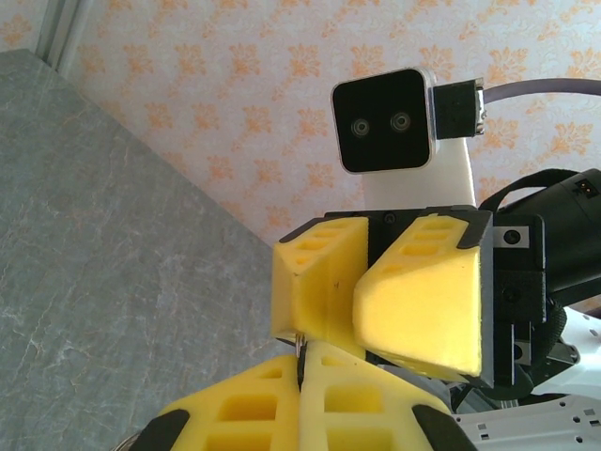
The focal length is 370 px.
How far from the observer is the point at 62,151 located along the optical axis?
1.727 ft

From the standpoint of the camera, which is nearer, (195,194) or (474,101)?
(474,101)

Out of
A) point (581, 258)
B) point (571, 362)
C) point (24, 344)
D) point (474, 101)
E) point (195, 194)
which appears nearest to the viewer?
point (474, 101)

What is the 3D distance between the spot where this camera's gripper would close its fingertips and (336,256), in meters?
0.037

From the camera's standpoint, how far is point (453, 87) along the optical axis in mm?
150

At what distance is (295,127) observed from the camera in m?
0.612

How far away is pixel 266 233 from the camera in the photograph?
737 mm

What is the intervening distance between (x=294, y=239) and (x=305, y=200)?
1.816 ft

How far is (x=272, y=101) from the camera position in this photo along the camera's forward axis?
59.8 centimetres

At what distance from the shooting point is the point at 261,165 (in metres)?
0.666

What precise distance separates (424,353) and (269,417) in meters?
0.042

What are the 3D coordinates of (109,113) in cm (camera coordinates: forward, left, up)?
(68.5, 34.9, 21.1)

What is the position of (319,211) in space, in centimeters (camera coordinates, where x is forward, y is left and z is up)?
(68.6, -4.4, 2.7)

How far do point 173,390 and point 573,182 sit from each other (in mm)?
436

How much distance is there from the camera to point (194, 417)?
0.061 metres

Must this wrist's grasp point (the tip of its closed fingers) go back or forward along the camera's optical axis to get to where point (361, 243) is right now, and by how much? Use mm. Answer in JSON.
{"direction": "forward", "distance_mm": 45}

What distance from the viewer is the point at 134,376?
41.6 centimetres

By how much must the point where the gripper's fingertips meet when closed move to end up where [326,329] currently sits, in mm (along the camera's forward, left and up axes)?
(16, -8, 4)

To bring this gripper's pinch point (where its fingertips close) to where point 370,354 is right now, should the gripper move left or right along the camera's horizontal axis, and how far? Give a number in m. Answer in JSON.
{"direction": "right", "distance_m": 0.028}

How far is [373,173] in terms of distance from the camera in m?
0.174

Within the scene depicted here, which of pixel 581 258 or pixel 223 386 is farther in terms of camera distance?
pixel 581 258

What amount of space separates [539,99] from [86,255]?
636 millimetres

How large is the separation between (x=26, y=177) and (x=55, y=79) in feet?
0.734

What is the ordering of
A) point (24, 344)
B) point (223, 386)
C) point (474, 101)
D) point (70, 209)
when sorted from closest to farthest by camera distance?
1. point (223, 386)
2. point (474, 101)
3. point (24, 344)
4. point (70, 209)

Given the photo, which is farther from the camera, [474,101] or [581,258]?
[581,258]

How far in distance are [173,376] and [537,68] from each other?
612mm

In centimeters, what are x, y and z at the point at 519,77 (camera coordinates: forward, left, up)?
(49.6, -30.4, 20.2)
